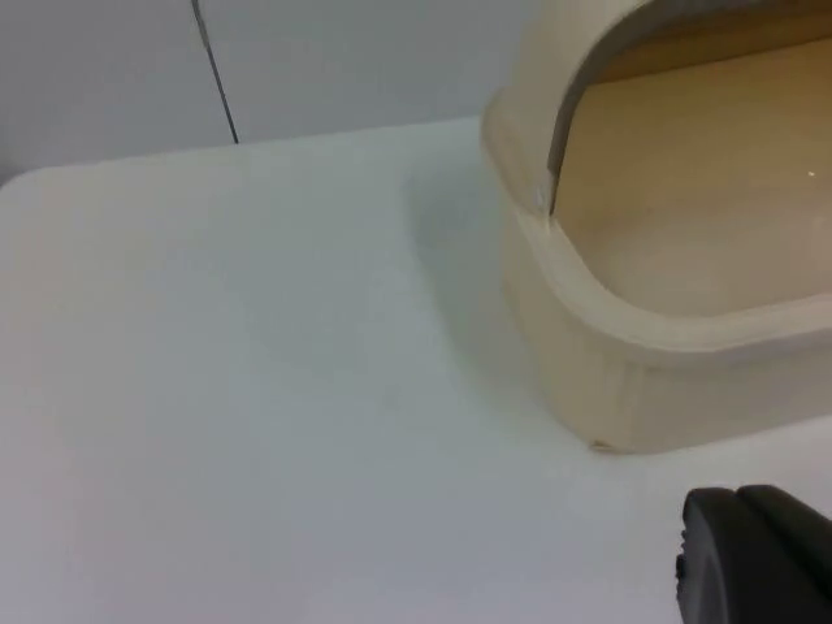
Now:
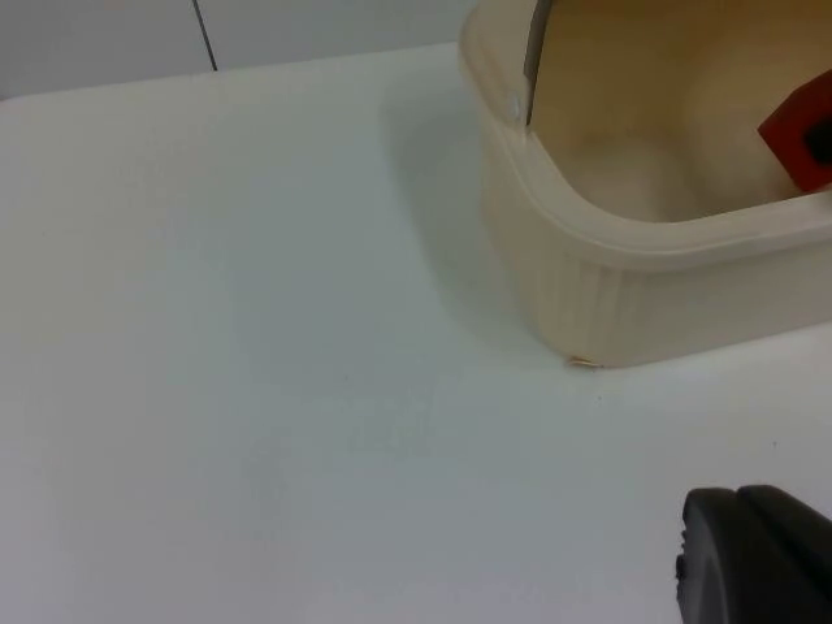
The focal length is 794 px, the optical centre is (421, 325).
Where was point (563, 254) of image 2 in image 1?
[586, 344]
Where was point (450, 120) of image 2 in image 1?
[468, 194]
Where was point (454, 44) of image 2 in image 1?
[471, 118]
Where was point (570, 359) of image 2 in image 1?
[590, 443]
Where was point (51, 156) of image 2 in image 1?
[72, 226]
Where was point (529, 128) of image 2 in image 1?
[553, 217]
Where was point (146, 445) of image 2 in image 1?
[161, 528]
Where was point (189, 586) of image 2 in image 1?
out of view
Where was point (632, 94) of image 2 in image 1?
[649, 173]
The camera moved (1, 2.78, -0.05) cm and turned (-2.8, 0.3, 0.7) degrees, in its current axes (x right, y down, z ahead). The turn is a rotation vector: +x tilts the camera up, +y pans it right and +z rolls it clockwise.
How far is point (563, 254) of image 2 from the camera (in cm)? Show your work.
Match in image 1: (586, 344)
Lens distortion: small
Corrected for the turn = (586, 344) rotated by (2.8, -0.3, -0.7) degrees = (582, 303)
Disparity in y = 303 − 254 = 49 px
Pixels from centre = 303 − 325 = -22 px
Depth = (focal length × move down − pixels from centre × move ahead) / disparity = (794 × 2.78 − (-22) × (-0.05)) / 49 = (2207.32 − 1.1) / 49 = 2206.22 / 49 = 45.0 cm
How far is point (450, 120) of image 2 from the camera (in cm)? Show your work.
Match in image 1: (468, 194)
Lens distortion: small
Corrected for the turn = (468, 194) rotated by (2.8, -0.3, -0.7) degrees = (462, 153)
Disparity in y = 153 − 120 = 33 px
Pixels from centre = 153 − 325 = -172 px
Depth = (focal length × move down − pixels from centre × move ahead) / disparity = (794 × 2.78 − (-172) × (-0.05)) / 33 = (2207.32 − 8.6) / 33 = 2198.72 / 33 = 66.6 cm
